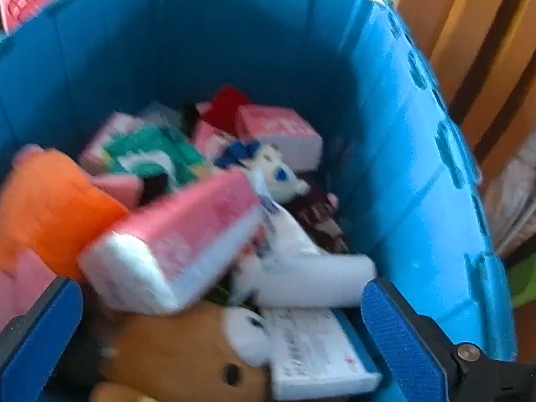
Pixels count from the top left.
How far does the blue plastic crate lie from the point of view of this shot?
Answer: It's 0.267 m away.
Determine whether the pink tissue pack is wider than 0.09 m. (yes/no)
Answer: no
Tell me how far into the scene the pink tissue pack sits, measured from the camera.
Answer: I'd estimate 0.188 m.
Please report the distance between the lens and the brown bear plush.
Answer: Maybe 0.174 m.
